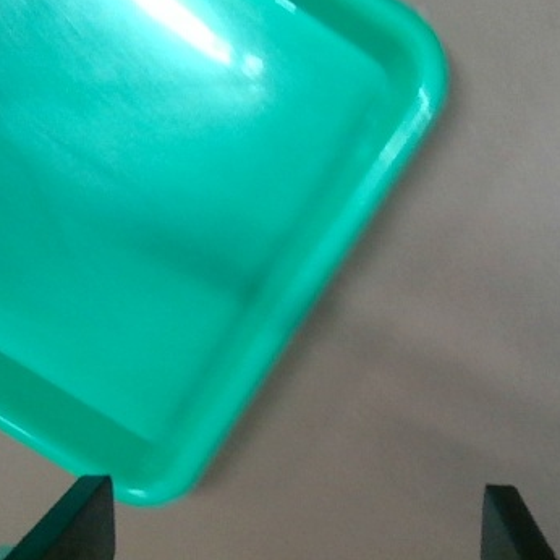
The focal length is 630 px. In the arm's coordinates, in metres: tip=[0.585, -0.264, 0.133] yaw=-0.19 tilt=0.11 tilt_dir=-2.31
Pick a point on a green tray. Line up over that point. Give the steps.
Green tray: pixel (141, 212)
Going straight down, the gripper lands at: (332, 360)
Gap right in the image ≈ -0.086 m
Gap up in the image ≈ 0.072 m
Image right, in the arm's axes = (cos(yaw), sin(yaw)) = (cos(-0.19), sin(-0.19)) = (0.982, -0.189)
Image up, in the arm's axes = (-sin(yaw), cos(yaw)) = (0.189, 0.982)
Move = gap right × image right + gap up × image up = -0.086 × (0.982, -0.189) + 0.072 × (0.189, 0.982) = (-0.071, 0.087) m
Goal = tip + move = (0.585, -0.264) + (-0.071, 0.087) = (0.514, -0.177) m
Distance to move = √((-0.071)² + 0.087²) = 0.112 m
Lined up before moving (within 0.02 m)? 0.112 ≥ 0.02, so no
